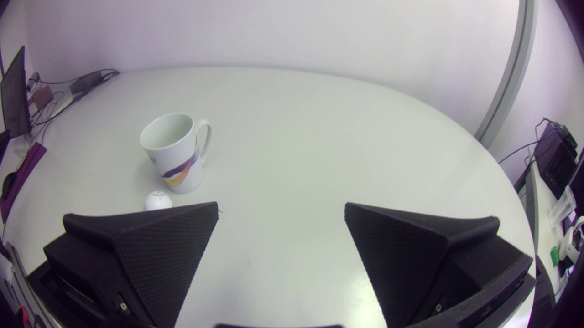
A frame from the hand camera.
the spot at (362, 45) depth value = 56.5cm
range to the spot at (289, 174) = 33.1cm
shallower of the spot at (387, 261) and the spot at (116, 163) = The spot at (387, 261)
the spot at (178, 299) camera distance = 6.2cm
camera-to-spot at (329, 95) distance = 53.2cm
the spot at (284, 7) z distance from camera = 52.7cm
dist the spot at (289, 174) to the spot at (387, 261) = 26.6cm
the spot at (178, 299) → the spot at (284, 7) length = 69.4cm
